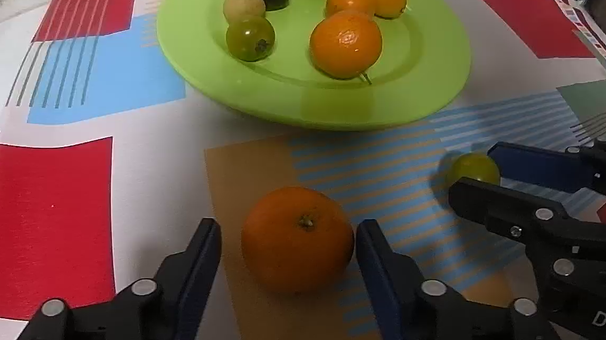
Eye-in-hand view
[request] Should the green fruit seen at (473, 170) be slid right or left to be centred horizontally, assuming the camera doesn't move?
[1] left
[2] right
[reply] [1]
[request] To bring the loose orange seen at (297, 238) over to the green fruit seen at (473, 170), does the robot need to move it down or up in the image?
[1] down
[2] up
[reply] [2]
[request] Is the loose orange seen at (297, 238) narrow enough to fit in the gripper, which opens to 2.8 centimeters?
[1] Yes
[2] No
[reply] [2]
[request] Which way along the image's horizontal axis does the green fruit seen at (473, 170) need to go to meet the loose orange seen at (297, 238)? Pick left or right.
[1] left
[2] right
[reply] [1]
[request] To reach the green plate seen at (429, 81), which way would the loose orange seen at (297, 238) need to slide across the image, right or left?
[1] right
[2] left
[reply] [1]
[request] From the camera's point of view, does the green plate seen at (429, 81) need to move closer or farther to get to the loose orange seen at (297, 238)?
[1] farther
[2] closer
[reply] [2]
